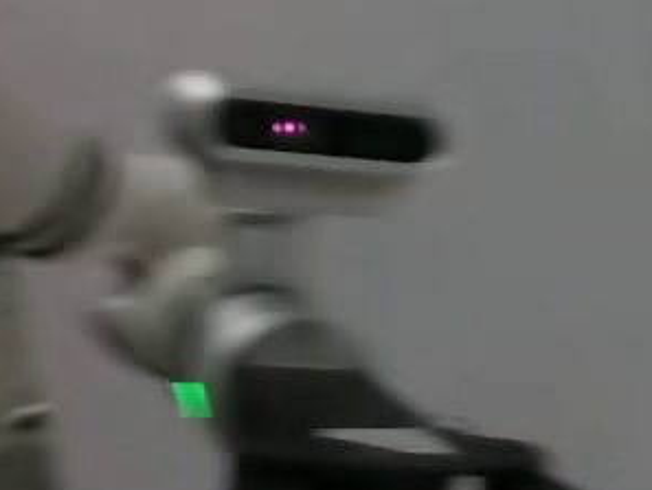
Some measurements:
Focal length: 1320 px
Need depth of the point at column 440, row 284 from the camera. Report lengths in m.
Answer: I'd say 0.75 meters.
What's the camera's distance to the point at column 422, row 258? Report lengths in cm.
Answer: The point at column 422, row 258 sits about 74 centimeters away.
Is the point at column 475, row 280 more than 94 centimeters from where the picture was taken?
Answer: No
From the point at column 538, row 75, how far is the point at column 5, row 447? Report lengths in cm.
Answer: About 278 centimeters, straight-line.
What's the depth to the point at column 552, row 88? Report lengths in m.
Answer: The camera is 0.74 meters from the point at column 552, row 88.
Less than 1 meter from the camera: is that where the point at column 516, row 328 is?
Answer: Yes
